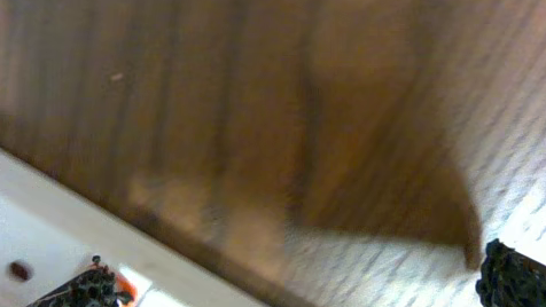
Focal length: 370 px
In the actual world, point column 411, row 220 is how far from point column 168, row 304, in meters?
~0.069 m
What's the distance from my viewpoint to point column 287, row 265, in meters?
~0.111 m
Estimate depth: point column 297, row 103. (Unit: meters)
~0.099 m
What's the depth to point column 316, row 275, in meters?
~0.110 m
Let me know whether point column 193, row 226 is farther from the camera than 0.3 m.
No
